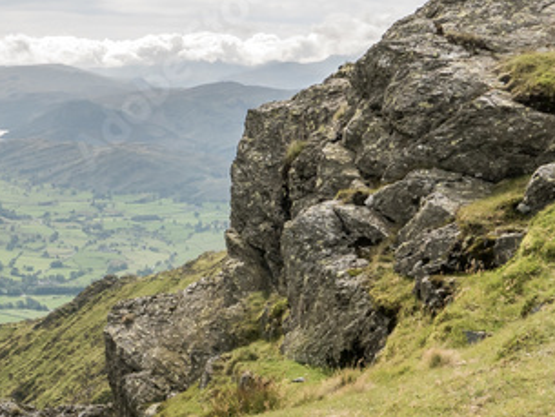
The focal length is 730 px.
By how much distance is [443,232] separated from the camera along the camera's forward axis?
3135cm

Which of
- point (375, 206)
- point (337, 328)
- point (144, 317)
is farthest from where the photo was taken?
point (144, 317)

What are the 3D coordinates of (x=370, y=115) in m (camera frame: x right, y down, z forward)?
(4.14, -4.69, 41.77)

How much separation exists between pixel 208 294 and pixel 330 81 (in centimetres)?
1695

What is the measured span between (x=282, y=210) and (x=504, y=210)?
52.6 ft

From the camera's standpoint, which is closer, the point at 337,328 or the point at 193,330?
the point at 337,328

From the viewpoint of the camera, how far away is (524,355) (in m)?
21.3

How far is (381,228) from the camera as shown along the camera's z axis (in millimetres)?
35368

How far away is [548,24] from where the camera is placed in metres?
43.1

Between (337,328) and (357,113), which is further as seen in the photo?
(357,113)

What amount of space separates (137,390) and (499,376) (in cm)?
2063

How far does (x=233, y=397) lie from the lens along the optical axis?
2463 centimetres

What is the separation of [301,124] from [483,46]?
1122 centimetres

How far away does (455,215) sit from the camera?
32.2m

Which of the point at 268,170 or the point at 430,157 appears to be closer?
the point at 430,157

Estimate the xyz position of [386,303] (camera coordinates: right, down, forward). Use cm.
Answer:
(367, 369, 3001)

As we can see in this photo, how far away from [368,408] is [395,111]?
69.4 ft

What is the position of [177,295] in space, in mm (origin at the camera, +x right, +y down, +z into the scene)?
(-6378, 5452, 45281)

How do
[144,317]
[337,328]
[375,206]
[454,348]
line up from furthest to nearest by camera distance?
[144,317]
[375,206]
[337,328]
[454,348]

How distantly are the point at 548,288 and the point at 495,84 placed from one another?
14386mm

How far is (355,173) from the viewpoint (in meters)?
40.2

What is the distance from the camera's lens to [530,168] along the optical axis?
3419cm

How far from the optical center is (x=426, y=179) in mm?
35406
